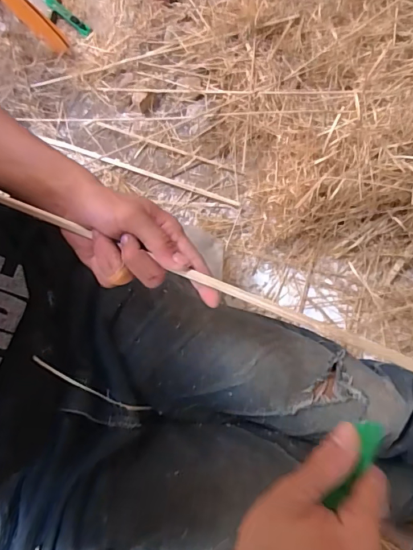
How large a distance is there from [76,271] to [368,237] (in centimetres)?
61.1

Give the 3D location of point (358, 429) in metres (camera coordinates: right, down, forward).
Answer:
(0.106, 0.106, 0.308)

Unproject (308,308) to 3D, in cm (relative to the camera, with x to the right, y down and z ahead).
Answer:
(20.9, 6.5, 87.3)

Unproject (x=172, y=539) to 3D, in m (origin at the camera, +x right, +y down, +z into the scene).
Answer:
(-0.037, 0.287, 0.505)

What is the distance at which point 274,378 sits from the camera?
20.80 inches

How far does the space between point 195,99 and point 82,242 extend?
694 millimetres

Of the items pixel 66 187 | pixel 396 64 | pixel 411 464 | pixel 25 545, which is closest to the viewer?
pixel 66 187

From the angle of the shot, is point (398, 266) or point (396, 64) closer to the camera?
point (396, 64)

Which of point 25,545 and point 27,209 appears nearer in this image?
point 27,209

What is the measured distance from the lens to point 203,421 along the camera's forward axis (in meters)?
0.572

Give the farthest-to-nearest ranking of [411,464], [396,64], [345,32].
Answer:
1. [345,32]
2. [396,64]
3. [411,464]

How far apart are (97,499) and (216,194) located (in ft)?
2.010

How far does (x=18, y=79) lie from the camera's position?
3.234ft

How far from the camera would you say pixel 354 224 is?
0.854 meters

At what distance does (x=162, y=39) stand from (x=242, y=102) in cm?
28.0

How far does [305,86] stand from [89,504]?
2.835ft

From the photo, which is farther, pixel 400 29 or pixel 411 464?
pixel 400 29

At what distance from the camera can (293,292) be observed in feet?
2.871

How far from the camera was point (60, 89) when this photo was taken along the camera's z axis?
0.975 metres

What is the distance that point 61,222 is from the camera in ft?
1.274

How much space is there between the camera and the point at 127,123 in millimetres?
951

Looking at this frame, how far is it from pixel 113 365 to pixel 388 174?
1.911 feet

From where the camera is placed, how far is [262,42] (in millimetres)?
944
